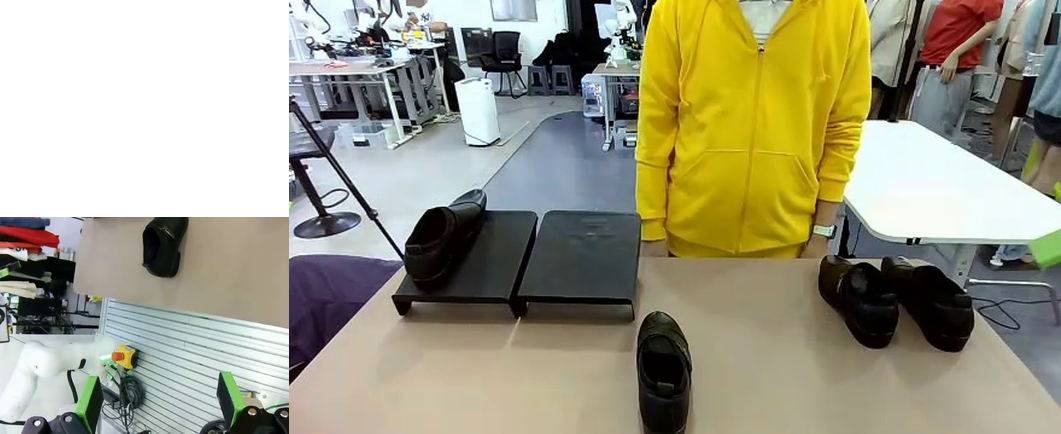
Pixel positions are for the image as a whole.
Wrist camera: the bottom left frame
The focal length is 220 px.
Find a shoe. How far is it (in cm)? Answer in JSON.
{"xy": [163, 234], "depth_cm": 53.9}
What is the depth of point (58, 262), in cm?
192.8
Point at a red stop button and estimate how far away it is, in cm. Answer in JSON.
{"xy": [118, 357], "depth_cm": 84.0}
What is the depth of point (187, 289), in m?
0.581
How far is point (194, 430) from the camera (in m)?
0.695
